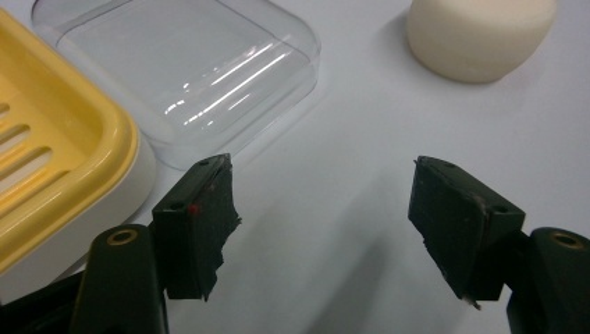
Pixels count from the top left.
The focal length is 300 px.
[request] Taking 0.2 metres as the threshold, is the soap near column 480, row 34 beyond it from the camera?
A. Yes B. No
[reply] B.
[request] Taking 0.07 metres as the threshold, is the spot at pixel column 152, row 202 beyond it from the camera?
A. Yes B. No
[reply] A.
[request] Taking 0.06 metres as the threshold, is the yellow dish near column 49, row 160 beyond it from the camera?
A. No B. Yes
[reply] B.
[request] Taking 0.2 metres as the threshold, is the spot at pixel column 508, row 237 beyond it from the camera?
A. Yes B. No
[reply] B.
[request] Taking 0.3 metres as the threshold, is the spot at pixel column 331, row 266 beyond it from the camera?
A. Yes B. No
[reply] B.
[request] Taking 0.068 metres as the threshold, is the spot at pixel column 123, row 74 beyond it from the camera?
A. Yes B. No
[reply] A.
